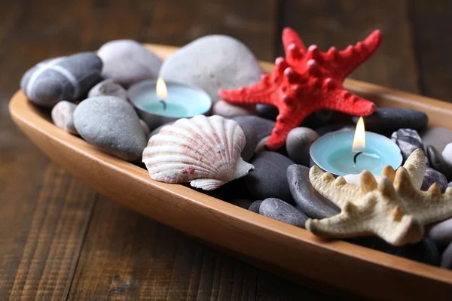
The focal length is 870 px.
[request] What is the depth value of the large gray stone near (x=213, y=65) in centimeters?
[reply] About 42.8 centimetres
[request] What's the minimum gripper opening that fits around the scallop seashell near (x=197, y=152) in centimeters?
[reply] About 4.1 centimetres
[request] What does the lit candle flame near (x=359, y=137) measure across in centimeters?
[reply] About 0.4 centimetres
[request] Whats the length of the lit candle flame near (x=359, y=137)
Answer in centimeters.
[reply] About 1.5 centimetres
